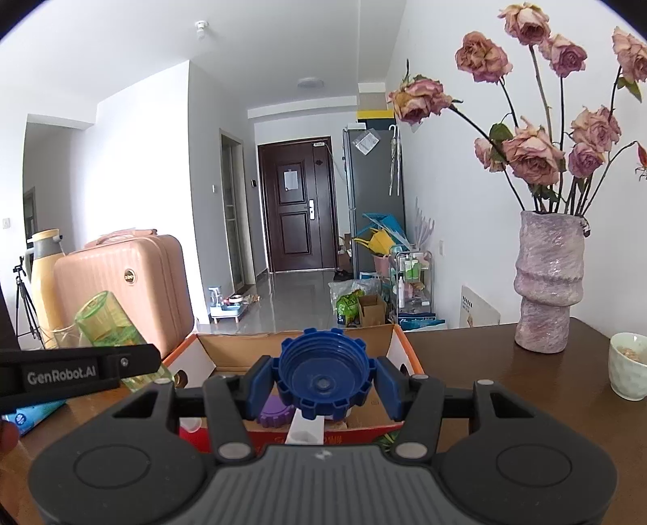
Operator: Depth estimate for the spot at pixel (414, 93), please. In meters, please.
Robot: I'd say 0.273 meters.
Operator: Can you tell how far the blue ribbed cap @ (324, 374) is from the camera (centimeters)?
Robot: 14.2 centimeters.
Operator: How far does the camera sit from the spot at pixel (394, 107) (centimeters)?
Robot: Depth: 30.7 centimeters.
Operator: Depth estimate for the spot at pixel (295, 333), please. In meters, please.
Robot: Close to 0.460 meters.
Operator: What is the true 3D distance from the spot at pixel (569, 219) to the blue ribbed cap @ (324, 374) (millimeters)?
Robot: Roughly 450 millimeters in a straight line.
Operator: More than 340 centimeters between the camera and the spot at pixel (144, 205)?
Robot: no
